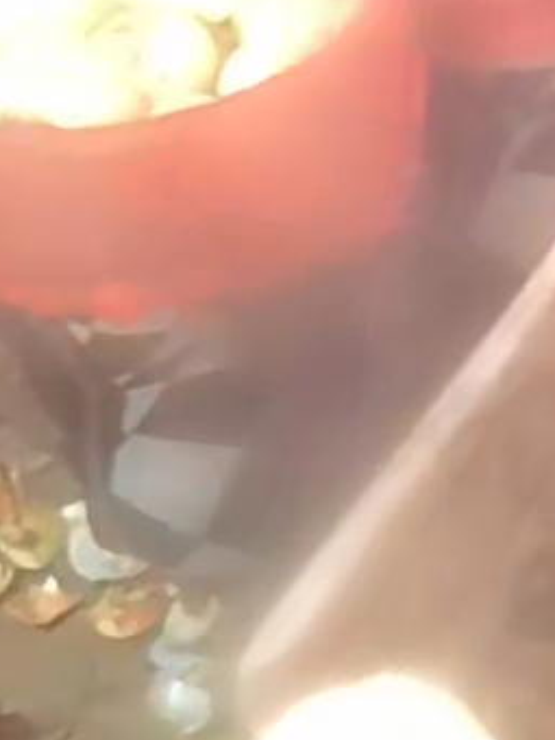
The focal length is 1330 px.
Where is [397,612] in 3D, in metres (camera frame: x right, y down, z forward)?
(0.059, 0.120, 0.649)

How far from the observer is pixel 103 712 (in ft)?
3.314

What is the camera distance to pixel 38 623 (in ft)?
3.606

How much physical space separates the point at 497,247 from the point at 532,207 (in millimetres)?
38

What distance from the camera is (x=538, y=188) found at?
0.951 m

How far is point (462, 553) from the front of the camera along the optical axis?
69.1 cm

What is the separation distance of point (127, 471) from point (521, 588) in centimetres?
28.7

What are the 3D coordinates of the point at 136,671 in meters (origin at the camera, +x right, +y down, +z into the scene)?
(-0.109, 0.234, 1.032)

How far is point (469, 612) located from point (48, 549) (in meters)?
0.539

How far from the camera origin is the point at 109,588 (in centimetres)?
112.2

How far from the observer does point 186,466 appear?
0.923 meters

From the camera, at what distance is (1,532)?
1177mm

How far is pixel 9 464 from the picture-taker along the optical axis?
1233 millimetres

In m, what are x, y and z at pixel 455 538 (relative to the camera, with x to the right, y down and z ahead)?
(0.092, 0.087, 0.678)

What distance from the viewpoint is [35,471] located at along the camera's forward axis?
1230 mm

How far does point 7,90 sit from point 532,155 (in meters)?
0.401
